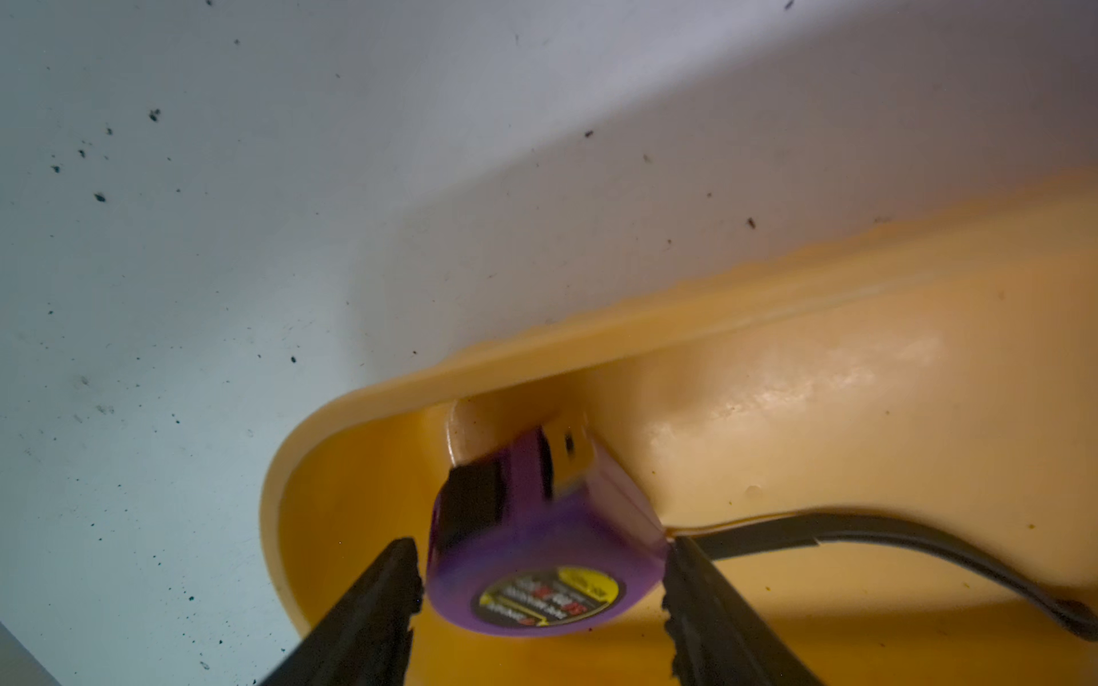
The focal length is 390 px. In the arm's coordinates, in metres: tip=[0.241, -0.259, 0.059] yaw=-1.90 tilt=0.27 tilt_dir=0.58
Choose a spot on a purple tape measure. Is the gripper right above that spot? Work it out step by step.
Purple tape measure: pixel (535, 552)
Going straight down, the gripper lands at: (544, 550)
Error right in the picture ≈ -0.003 m
Error up in the picture ≈ -0.002 m
Picture right, in the arm's axes = (cos(yaw), sin(yaw)) = (cos(-1.90), sin(-1.90)) = (-0.323, -0.946)
Picture up, in the arm's axes = (-sin(yaw), cos(yaw)) = (0.946, -0.323)
Move = error right × picture right + error up × picture up = -0.003 × (-0.323, -0.946) + (-0.002) × (0.946, -0.323) = (-0.001, 0.003) m
New position = tip + move = (0.241, -0.259) + (-0.001, 0.003) = (0.240, -0.256) m
Length of the move = √((-0.001)² + 0.003²) = 0.003 m
Lined up (within 0.02 m)? 0.003 < 0.02, so yes
